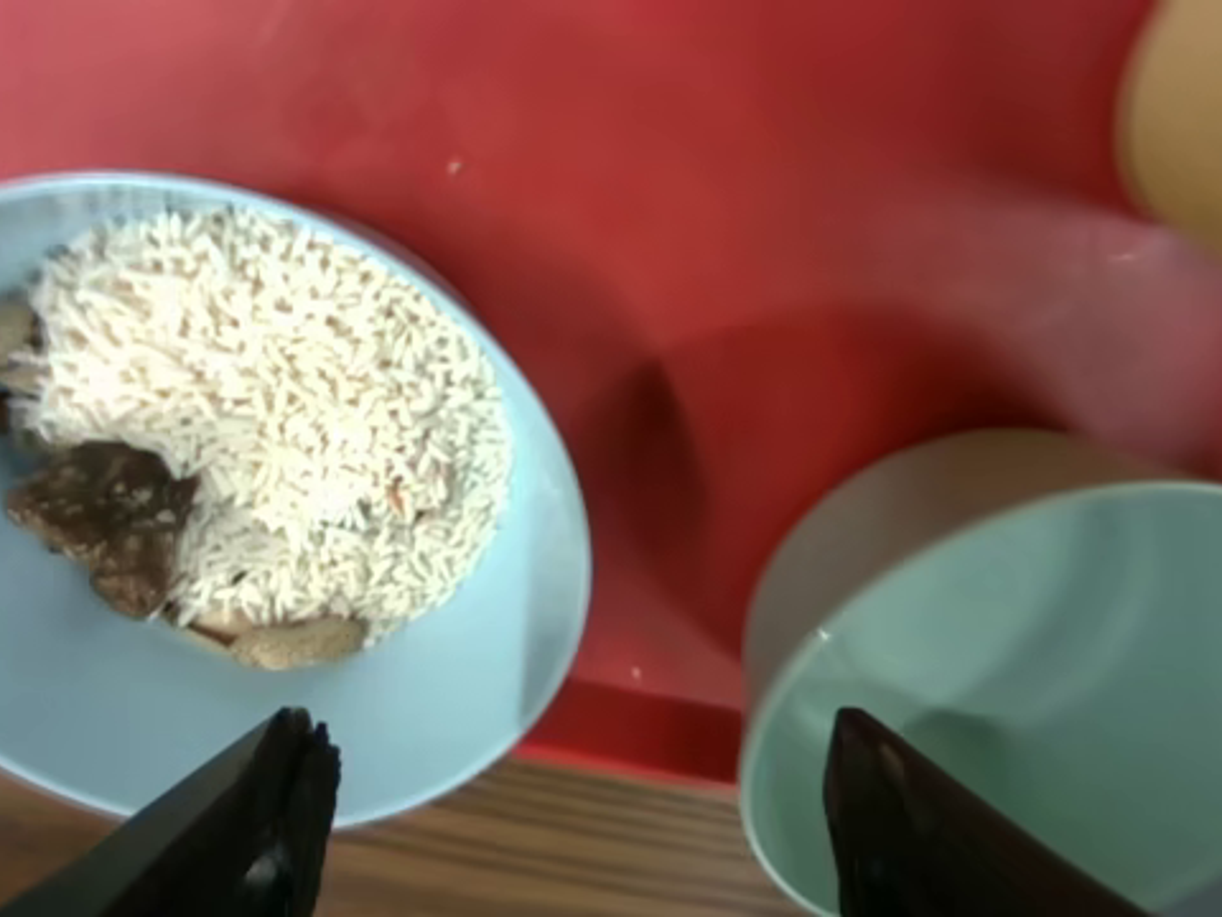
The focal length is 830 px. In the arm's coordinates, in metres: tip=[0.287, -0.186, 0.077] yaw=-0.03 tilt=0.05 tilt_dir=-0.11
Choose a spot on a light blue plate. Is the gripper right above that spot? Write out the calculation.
Light blue plate: at (95, 704)
Going straight down, the gripper lands at: (559, 536)
Error right in the picture ≈ -0.088 m
Error up in the picture ≈ -0.038 m
Picture right, in the arm's axes = (cos(yaw), sin(yaw)) = (cos(-0.03), sin(-0.03)) = (1.000, -0.030)
Picture up, in the arm's axes = (-sin(yaw), cos(yaw)) = (0.030, 1.000)
Move = error right × picture right + error up × picture up = -0.088 × (1.000, -0.030) + (-0.038) × (0.030, 1.000) = (-0.089, -0.035) m
Target = tip + move = (0.287, -0.186) + (-0.089, -0.035) = (0.198, -0.221) m
Length of the move = √((-0.089)² + (-0.035)²) = 0.096 m
Lined up (within 0.02 m)? 0.096 ≥ 0.02, so no
